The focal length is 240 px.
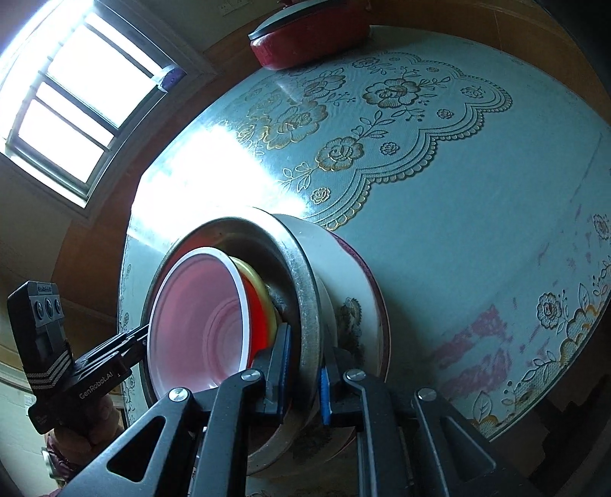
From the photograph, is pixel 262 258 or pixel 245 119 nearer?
pixel 262 258

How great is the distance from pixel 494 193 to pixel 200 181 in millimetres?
431

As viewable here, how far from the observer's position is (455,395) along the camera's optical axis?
114 mm

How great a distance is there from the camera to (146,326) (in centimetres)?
16.0

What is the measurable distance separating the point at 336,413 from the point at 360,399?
1.0 cm

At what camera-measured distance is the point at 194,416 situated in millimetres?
62

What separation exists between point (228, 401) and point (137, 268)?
0.450 m

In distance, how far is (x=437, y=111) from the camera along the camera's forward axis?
0.197 meters

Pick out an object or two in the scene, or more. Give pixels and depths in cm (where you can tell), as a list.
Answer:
- red bowl [256, 317]: 11.2 cm
- window [76, 95]
- white-rimmed pink bowl [194, 321]: 16.1 cm
- metal bowl [301, 275]: 10.8 cm
- red lidded pot [309, 34]

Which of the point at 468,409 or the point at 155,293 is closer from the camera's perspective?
the point at 468,409

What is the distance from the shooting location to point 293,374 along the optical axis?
9.3cm

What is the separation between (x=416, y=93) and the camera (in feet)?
0.733

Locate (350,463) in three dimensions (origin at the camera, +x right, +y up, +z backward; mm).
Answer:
(36, -145, -125)

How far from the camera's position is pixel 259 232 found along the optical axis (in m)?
0.135

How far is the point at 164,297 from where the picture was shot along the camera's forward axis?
6.01 inches

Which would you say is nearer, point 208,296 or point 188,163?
point 208,296

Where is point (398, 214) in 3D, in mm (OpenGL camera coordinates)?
(82, 44, -183)

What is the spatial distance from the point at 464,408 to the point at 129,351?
0.244m
